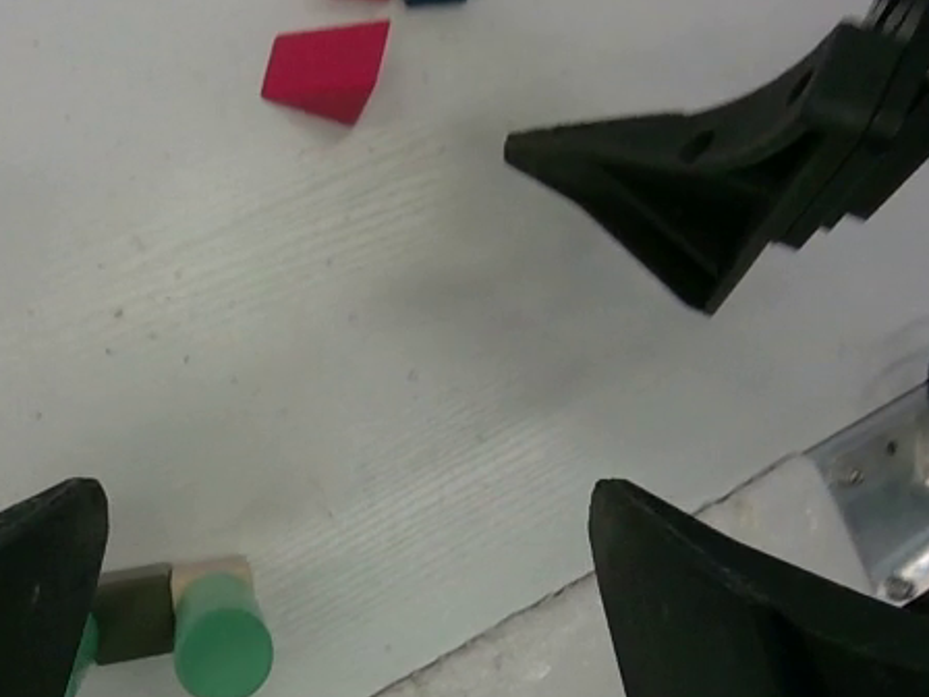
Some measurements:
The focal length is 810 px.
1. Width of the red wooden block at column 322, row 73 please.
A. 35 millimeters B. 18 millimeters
A
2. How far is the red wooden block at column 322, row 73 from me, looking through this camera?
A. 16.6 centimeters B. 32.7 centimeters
B
